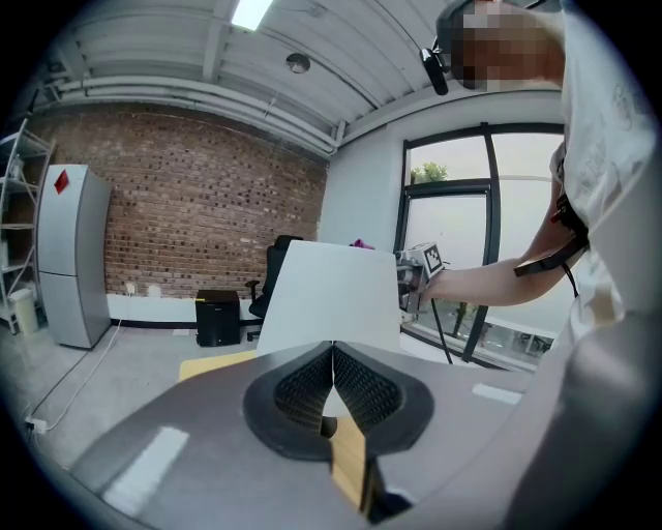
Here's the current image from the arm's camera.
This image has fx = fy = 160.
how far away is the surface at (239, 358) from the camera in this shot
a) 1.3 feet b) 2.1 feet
a
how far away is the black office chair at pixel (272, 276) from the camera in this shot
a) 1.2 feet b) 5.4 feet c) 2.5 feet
b
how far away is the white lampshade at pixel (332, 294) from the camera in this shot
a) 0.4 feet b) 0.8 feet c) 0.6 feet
c
